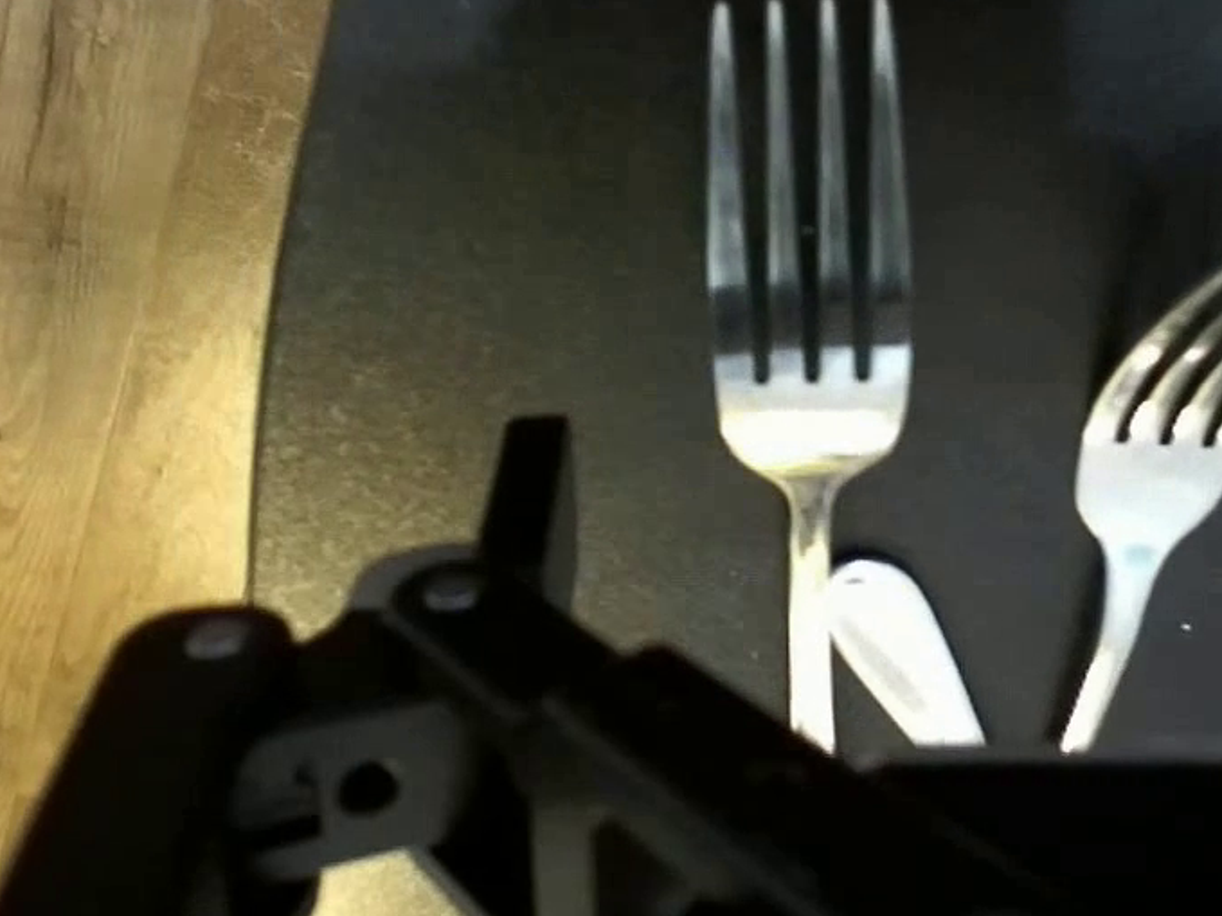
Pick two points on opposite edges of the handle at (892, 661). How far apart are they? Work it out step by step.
Physical size: about 1.7 cm
Edge pixels: (857, 678), (946, 636)
Size in the image = sqrt((946 - 857)^2 + (678 - 636)^2) = 98 px
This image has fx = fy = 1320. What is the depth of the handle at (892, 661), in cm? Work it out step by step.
Depth = focal length * physical size / size in the image = 1320 * 1.7 / 98 = 22.9 cm
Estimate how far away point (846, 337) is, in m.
0.172
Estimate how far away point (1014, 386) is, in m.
0.194
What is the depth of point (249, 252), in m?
1.038
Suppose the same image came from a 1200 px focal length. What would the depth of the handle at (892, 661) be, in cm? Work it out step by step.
Depth = focal length * physical size / size in the image = 1200 * 1.7 / 98 = 20.8 cm
